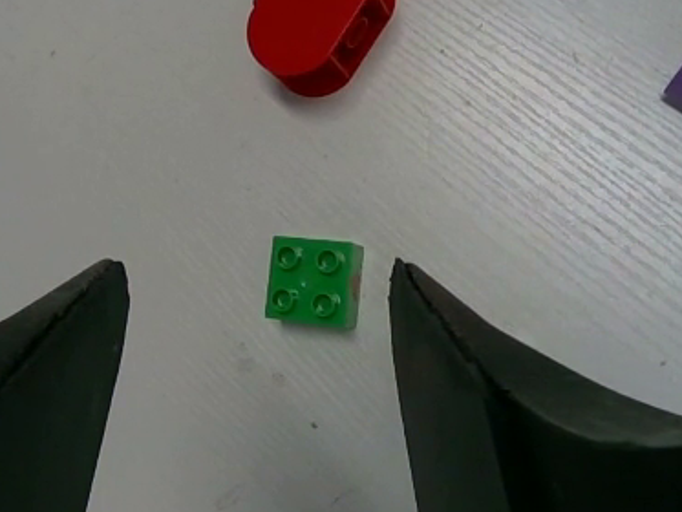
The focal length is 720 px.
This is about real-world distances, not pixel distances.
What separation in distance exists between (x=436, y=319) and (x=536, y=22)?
19.8 cm

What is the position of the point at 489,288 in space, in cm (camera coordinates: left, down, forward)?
(-5.4, 1.1, 27.2)

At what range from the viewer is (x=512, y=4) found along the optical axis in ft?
0.91

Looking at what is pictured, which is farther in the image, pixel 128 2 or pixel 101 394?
pixel 128 2

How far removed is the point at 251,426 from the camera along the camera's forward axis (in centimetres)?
29.2

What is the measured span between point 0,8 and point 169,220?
151mm

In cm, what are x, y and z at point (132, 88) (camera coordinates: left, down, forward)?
(9.6, -7.7, 31.8)

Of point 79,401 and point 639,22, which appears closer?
point 79,401

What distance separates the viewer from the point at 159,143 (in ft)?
1.02

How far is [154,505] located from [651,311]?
8.18 inches

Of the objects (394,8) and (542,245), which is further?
(394,8)

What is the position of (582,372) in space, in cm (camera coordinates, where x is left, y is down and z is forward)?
(-8.4, 4.0, 26.2)

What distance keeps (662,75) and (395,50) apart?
9.9 cm

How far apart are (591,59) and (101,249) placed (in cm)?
21.8

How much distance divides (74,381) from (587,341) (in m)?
0.20

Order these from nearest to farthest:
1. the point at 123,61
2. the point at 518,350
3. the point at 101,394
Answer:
the point at 518,350
the point at 101,394
the point at 123,61

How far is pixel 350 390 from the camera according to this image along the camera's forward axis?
0.28 meters

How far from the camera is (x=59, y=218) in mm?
323

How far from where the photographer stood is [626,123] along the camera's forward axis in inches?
10.38

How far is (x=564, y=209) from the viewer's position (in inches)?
10.51

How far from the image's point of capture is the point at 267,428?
29.0cm

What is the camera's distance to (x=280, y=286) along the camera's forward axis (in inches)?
10.60

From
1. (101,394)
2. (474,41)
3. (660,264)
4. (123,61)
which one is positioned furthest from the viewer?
(123,61)
